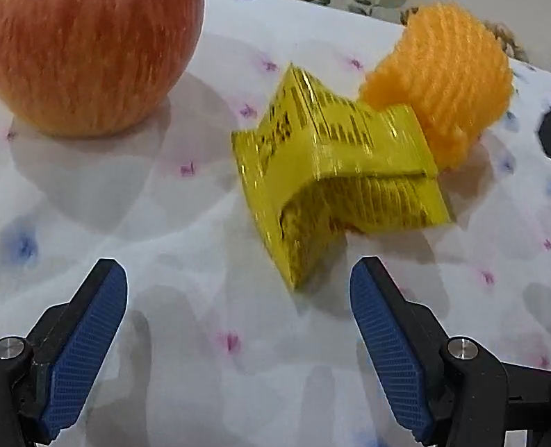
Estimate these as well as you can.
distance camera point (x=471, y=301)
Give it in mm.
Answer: 154 mm
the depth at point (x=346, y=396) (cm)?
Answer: 13 cm
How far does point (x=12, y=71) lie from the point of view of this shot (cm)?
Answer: 11 cm
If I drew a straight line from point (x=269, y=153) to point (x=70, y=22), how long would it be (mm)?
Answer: 74 mm
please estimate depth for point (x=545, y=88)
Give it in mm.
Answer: 260 mm
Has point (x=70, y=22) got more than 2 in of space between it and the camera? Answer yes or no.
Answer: yes
